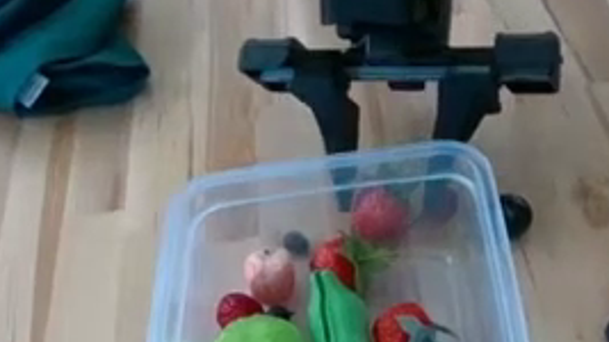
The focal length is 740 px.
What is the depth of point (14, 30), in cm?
57.9
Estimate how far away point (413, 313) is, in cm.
38.8
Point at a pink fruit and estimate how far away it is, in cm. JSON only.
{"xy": [270, 272], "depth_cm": 41.8}
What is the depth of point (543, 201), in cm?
44.5
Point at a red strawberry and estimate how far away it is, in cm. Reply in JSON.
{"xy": [382, 210], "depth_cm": 43.4}
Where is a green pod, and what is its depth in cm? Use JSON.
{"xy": [336, 306], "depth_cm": 39.4}
